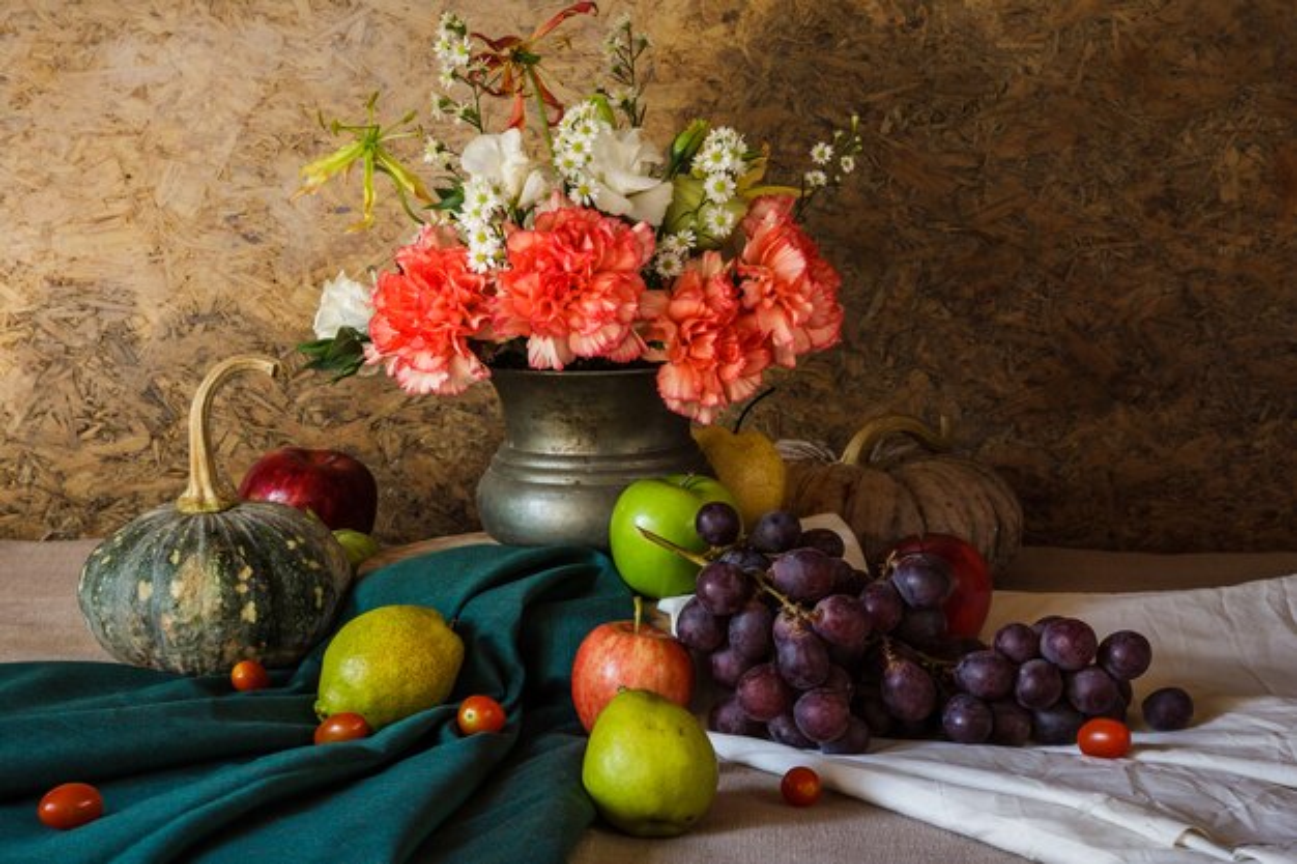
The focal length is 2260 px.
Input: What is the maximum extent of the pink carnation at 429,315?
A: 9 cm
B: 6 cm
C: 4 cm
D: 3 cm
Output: A
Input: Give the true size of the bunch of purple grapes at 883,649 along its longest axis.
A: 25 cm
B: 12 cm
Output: A
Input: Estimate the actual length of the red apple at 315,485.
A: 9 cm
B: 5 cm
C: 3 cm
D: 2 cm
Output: A
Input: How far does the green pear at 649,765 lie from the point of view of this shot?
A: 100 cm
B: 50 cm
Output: A
